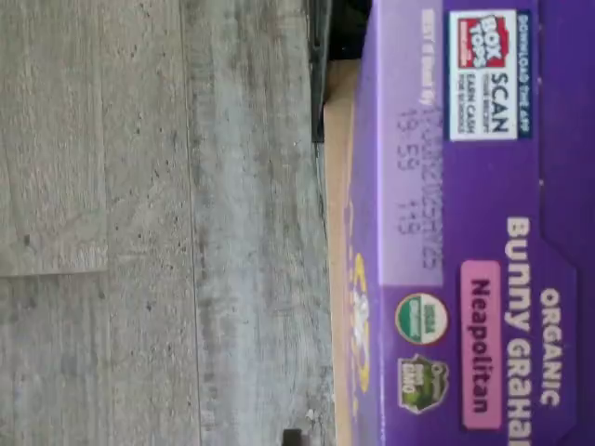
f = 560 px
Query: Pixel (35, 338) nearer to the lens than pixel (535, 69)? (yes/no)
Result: no
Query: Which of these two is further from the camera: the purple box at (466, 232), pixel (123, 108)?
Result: pixel (123, 108)
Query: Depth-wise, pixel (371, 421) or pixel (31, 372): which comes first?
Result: pixel (371, 421)
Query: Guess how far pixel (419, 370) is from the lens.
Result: 10.8 cm
